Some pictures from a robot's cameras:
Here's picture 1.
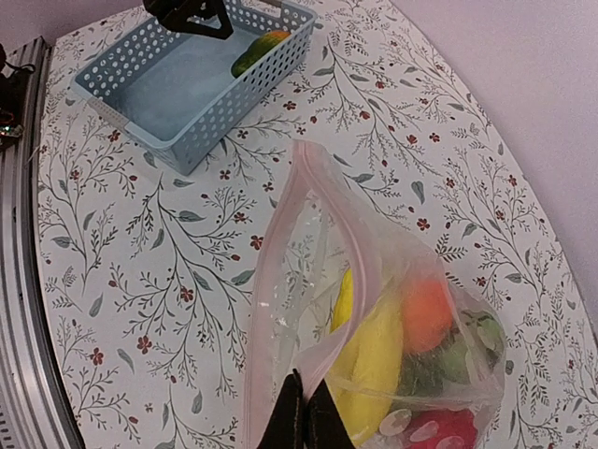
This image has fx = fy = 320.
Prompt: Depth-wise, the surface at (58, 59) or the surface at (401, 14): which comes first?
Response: The surface at (58, 59).

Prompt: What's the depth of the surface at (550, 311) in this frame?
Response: 0.344 m.

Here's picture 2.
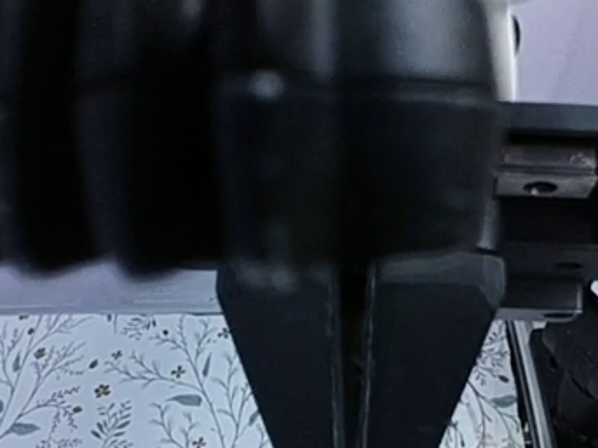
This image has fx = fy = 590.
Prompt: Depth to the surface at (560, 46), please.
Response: 0.472 m.

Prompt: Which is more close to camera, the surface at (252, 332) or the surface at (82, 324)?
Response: The surface at (252, 332).

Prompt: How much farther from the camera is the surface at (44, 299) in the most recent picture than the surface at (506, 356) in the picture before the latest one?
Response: 0.353 m.

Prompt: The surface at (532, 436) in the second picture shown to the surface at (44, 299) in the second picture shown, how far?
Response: 0.555 m.

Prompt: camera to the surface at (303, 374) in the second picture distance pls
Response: 0.092 m.

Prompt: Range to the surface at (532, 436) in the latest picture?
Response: 0.453 m.

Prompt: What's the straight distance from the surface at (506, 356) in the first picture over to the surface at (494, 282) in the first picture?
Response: 0.096 m.

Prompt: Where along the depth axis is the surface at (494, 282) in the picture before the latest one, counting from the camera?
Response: 0.352 m.

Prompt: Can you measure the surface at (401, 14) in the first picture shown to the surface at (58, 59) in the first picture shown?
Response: 0.688 m.

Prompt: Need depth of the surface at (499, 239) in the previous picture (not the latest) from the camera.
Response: 0.375 m.

